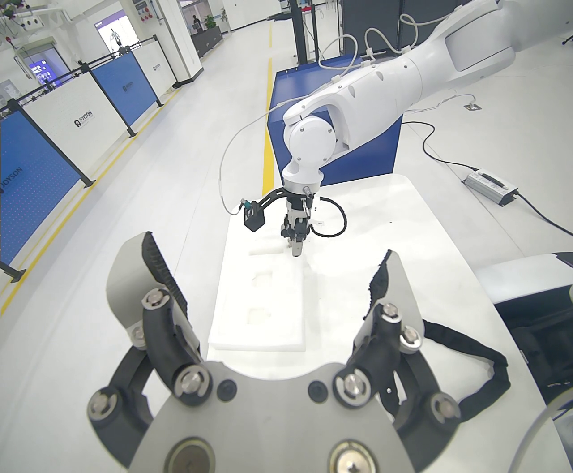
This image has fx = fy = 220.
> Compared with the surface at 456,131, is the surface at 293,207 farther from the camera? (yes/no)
no
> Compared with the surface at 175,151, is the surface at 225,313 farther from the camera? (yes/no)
no
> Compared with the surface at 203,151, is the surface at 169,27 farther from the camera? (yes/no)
yes
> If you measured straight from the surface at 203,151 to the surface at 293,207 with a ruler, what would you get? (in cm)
249 cm
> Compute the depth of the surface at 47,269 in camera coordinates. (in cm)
185 cm
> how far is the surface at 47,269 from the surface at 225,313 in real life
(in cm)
242 cm
